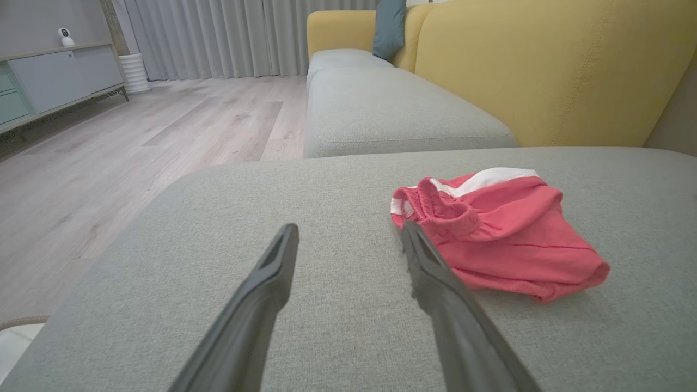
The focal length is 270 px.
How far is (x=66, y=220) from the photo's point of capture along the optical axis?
93.5 cm

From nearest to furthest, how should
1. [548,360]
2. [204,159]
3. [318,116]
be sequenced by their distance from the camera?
[548,360]
[318,116]
[204,159]

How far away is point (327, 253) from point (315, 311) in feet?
0.21

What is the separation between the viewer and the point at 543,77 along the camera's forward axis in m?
0.64

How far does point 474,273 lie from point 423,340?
69 millimetres

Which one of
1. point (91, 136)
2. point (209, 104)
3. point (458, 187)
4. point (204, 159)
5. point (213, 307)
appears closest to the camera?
point (213, 307)

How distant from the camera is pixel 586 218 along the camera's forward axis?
30.2 cm

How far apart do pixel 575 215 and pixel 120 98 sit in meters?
3.52

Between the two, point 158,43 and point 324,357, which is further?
point 158,43

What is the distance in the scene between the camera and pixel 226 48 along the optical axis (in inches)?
126.03

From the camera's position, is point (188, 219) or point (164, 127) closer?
point (188, 219)

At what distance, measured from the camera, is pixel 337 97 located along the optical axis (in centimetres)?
87.6

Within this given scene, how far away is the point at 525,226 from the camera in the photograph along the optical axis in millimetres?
224

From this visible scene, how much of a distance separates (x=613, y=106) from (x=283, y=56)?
3.54 meters

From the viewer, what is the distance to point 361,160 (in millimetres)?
464

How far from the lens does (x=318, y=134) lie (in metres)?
0.68

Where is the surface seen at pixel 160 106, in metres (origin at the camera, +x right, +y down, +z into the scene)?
(-1.609, -0.865, 2.223)

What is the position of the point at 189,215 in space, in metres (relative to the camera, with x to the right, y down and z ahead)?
(-0.206, 0.010, 0.340)

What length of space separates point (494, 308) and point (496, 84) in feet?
2.72

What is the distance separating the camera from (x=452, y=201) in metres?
0.26

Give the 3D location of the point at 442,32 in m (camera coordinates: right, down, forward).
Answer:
(0.422, -0.784, 1.163)

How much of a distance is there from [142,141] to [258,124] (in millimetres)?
691

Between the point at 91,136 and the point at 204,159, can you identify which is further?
the point at 91,136
